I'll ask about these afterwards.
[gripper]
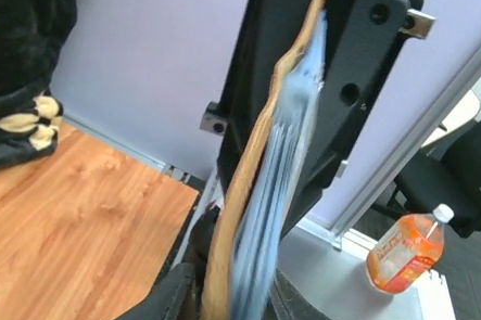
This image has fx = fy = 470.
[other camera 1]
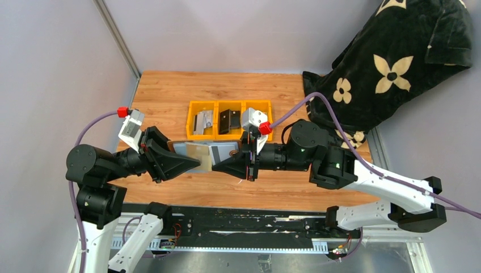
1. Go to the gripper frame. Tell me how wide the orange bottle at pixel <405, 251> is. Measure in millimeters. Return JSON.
{"value_mm": 104}
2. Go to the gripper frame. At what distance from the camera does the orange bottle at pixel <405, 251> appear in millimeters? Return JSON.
{"value_mm": 868}
